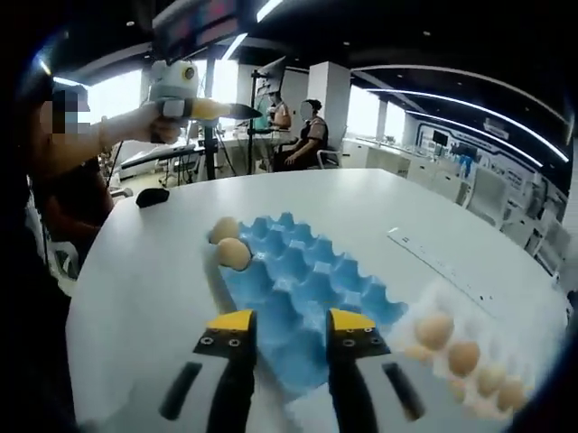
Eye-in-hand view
I'd like to know the distance between the point at 255,84 and the point at 342,121. Answer in m. A rough figure will do. Answer in a sentence. -> From the point at 255,84 to the point at 342,121 it is 3.1 m.
As seen in the photo, which lies farther from the camera: the point at 432,325 or the point at 306,72? Answer in a sentence. -> Between the point at 306,72 and the point at 432,325, the one that lies farther from the camera is the point at 306,72.
Let me know the depth of the point at 342,121. Answer in m. A rough figure will do. Answer in a sentence. -> The picture puts the point at 342,121 at a depth of 3.9 m.
depth of the point at 255,84
Answer in m. A rough figure will do. Answer in a sentence. -> The distance between the lens and the point at 255,84 is 1.4 m.
Can you measure the point at 409,96 to the point at 420,115? Answer in m. A rough figure will do. Answer in a sentence. -> The distance of the point at 409,96 from the point at 420,115 is about 1.2 m.
What is the range offset of the point at 420,115 behind the point at 409,96? Answer in m. A rough figure will do. Answer in a sentence. -> Compared with the point at 409,96, the point at 420,115 is farther from the lens by 0.8 m.
